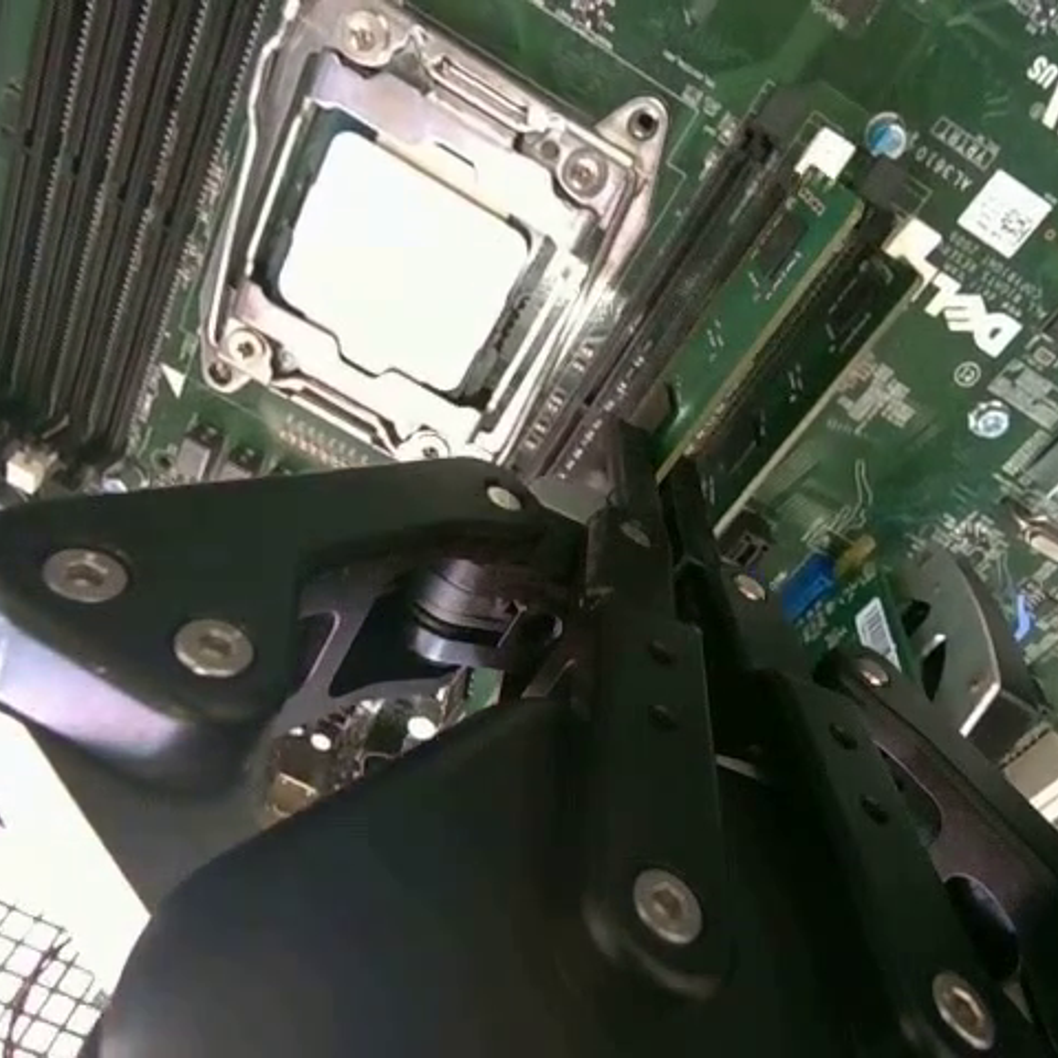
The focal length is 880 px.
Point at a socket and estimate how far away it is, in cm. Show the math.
Pixel: (406, 245)
Opposite edges: (356, 439), (487, 60)
Size in pixels = sqrt((487 - 356)^2 + (439 - 60)^2) = 401 px
Actual size ≈ 8.4 cm
Distance from the camera = focal length * actual size / size in pixels = 880 * 8.4 / 401 = 18.4 cm
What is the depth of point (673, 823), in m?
0.07
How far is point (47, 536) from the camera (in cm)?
7.6
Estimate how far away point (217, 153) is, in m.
0.17
